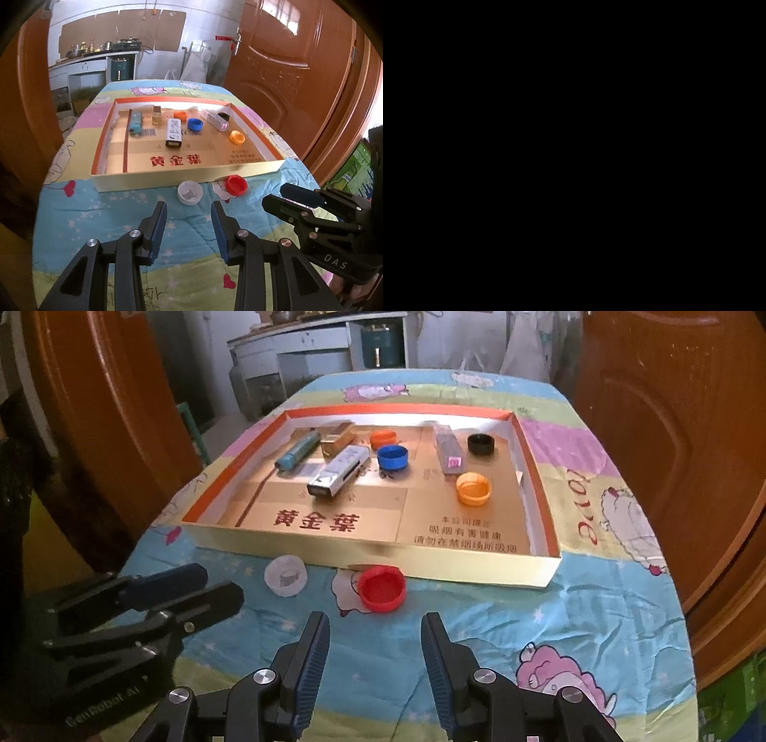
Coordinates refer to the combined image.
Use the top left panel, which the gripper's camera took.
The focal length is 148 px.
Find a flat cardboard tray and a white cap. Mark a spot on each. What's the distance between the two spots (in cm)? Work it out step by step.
Flat cardboard tray: at (148, 181), depth: about 16.5 cm
White cap: at (190, 192), depth: about 17.4 cm
Offset across the image: about 5.0 cm
Depth offset = 17.4 - 16.5 = 0.9 cm
Straight-line distance = sqrt(offset across the image^2 + depth offset^2) = sqrt(5.0^2 + 0.9^2) = 5.1 cm
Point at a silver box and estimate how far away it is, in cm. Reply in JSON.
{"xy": [214, 119], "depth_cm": 29.5}
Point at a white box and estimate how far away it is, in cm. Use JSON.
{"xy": [173, 133], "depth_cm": 23.4}
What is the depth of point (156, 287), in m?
0.101
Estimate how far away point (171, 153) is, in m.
0.222
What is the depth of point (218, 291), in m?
0.105
